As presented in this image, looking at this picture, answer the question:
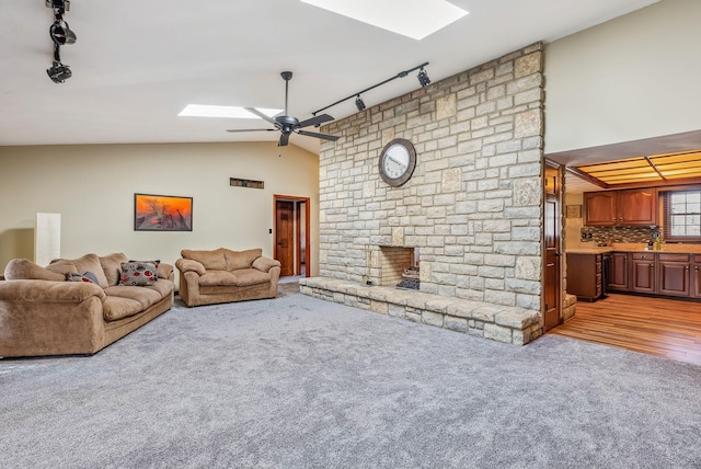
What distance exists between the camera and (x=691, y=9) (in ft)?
9.15

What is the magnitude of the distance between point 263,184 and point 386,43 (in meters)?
4.79

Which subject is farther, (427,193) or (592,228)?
(592,228)

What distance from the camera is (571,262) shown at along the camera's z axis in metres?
5.91

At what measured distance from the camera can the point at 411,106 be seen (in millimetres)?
4879

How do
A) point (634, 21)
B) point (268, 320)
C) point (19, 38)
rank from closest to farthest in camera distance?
point (19, 38) → point (634, 21) → point (268, 320)

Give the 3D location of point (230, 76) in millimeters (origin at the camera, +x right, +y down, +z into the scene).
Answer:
(-1250, -1650, 3645)

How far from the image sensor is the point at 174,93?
12.8 feet

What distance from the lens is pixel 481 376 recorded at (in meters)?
2.63

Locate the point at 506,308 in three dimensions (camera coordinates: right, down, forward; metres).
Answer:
(1.66, 0.79, 3.72)

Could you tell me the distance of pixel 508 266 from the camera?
383 cm

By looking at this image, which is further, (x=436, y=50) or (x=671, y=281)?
(x=671, y=281)

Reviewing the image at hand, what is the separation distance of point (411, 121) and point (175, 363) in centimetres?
403

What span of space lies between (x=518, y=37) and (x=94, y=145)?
6.28 meters

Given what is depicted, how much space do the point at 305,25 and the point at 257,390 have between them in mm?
2822

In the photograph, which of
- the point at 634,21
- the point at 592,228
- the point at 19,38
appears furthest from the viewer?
the point at 592,228

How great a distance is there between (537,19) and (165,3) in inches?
118

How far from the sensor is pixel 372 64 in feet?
12.4

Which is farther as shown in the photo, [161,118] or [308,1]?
[161,118]

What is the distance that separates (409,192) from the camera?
16.1 feet

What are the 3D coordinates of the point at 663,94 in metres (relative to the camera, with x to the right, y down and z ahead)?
(2.61, -1.16, 2.91)

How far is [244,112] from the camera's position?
16.6ft

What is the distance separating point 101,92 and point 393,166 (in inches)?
141
